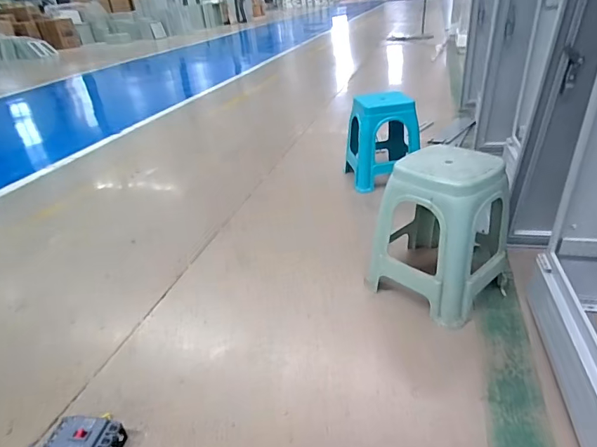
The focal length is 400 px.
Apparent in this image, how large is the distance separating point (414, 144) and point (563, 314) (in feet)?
3.856

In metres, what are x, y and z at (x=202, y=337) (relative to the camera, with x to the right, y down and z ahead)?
(-0.312, 0.375, 1.303)

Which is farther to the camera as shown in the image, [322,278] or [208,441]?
[322,278]

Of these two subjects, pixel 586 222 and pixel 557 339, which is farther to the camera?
pixel 586 222

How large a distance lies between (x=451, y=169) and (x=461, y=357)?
1.810ft

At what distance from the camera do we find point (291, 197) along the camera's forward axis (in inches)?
79.98

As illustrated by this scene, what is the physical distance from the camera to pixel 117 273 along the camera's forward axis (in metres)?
1.602

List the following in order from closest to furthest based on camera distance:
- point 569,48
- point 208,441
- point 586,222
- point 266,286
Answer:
point 208,441, point 569,48, point 586,222, point 266,286

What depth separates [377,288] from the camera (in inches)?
55.62

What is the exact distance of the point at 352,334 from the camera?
4.108 ft

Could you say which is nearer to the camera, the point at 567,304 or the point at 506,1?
the point at 567,304

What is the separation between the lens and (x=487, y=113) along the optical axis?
221.3 centimetres

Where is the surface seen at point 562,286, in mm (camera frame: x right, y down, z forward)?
(727, 176, 1090)

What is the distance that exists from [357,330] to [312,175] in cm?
119.6

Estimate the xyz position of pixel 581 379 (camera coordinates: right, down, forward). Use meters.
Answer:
(0.649, 0.360, 0.900)

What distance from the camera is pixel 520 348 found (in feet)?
3.811

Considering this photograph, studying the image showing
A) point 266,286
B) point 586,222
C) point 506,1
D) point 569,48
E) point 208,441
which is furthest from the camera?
point 506,1

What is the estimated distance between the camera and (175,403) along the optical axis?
1.081m

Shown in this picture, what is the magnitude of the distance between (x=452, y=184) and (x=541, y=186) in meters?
0.473

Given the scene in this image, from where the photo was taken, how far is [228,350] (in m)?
1.252

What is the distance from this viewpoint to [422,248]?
5.311 feet

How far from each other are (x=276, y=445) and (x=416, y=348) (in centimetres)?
49.4

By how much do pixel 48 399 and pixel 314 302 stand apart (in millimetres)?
840
